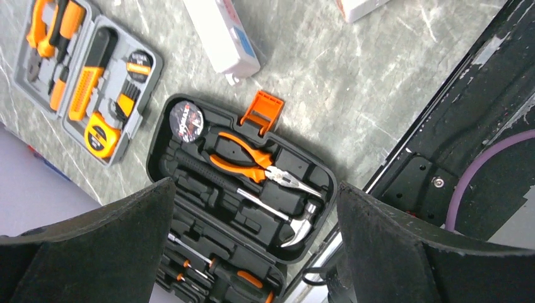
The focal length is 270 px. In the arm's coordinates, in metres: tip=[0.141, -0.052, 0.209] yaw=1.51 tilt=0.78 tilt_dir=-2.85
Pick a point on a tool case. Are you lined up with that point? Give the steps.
Tool case: at (97, 107)
Where the gripper would land if lowered vertically: (315, 142)
Offset right in the image ≈ -0.341 m
Offset up in the image ≈ 0.040 m
Image right, in the arm's axes = (cos(yaw), sin(yaw)) = (cos(1.51), sin(1.51)) = (0.061, 0.998)
Image up, in the arm's axes = (-sin(yaw), cos(yaw)) = (-0.998, 0.061)
Move = offset right * image right + offset up * image up = -0.341 * (0.061, 0.998) + 0.040 * (-0.998, 0.061) = (-0.061, -0.338) m
Goal = tip + move = (0.141, -0.052) + (-0.061, -0.338) = (0.080, -0.390) m
Distance to move = sqrt((-0.061)^2 + (-0.338)^2) = 0.343 m
Lined up (within 0.02 m)? 0.343 >= 0.02, so no
